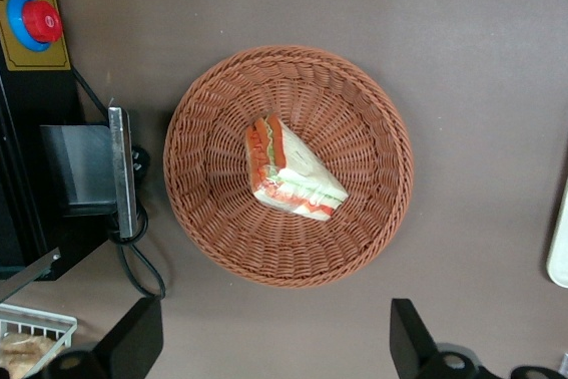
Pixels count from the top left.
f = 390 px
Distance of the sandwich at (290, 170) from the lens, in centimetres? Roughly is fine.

approx. 38 centimetres

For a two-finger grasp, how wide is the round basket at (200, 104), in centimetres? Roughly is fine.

approx. 30 centimetres

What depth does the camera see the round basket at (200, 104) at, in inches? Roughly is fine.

approx. 18 inches

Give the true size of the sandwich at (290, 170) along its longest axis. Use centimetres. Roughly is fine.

approx. 15 centimetres

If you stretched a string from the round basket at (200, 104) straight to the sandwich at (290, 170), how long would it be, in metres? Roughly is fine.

approx. 0.15 metres

